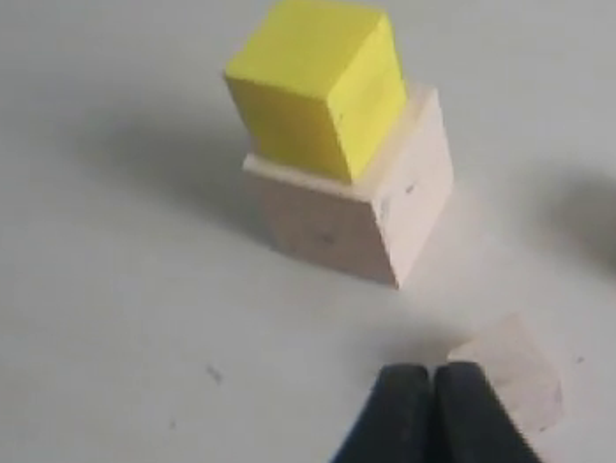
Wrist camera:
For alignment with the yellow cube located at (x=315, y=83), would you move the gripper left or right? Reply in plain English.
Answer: To grasp the yellow cube located at (x=315, y=83), the jaws have to slide left.
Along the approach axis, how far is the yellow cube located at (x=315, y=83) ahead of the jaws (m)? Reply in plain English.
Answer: The gripper's remaining advance to be level with the yellow cube located at (x=315, y=83) is 0.290 meters.
